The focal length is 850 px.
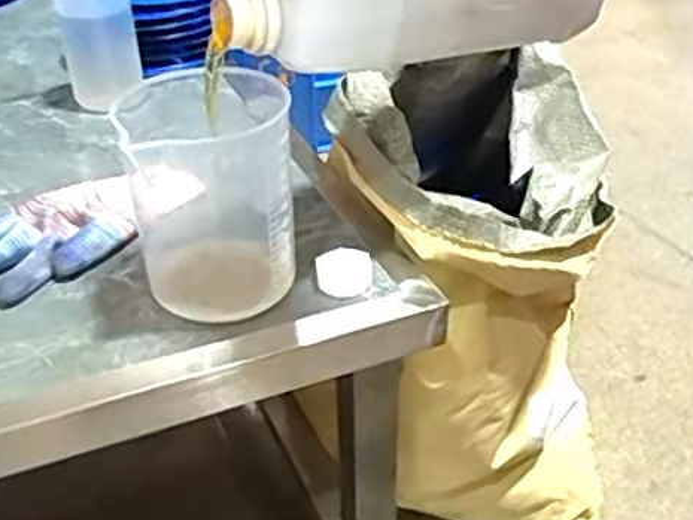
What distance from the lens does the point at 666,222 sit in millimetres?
1484

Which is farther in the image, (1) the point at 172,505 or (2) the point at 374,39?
(1) the point at 172,505

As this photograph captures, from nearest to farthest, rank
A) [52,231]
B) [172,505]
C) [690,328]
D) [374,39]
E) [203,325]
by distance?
[374,39], [203,325], [52,231], [172,505], [690,328]

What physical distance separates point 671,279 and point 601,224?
0.634 metres

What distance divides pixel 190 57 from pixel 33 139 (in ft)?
0.646

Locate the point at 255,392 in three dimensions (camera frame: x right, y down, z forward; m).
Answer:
(-0.060, 0.088, 0.562)

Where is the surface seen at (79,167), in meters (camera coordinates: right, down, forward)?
(-0.234, -0.081, 0.749)

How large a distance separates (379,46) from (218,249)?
20.0 cm

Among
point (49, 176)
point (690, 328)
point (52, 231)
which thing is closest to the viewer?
point (52, 231)

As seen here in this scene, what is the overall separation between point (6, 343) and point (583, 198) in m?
0.483

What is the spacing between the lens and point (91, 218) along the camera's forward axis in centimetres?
65.0

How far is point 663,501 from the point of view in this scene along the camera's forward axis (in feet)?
3.256

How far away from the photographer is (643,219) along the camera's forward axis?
1.508m

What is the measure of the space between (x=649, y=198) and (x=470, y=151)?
0.679 m

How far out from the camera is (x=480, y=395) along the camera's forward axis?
0.758 metres

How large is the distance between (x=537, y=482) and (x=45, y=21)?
0.798 meters

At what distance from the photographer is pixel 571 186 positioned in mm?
757

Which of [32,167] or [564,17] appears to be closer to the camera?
[564,17]

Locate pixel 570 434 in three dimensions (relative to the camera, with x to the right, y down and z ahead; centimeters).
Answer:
(24.9, 19.4, 94.8)

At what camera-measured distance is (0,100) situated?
2.871 ft

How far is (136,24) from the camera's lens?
857mm

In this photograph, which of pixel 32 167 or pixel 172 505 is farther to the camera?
pixel 172 505

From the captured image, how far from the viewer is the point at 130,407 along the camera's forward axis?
0.536m
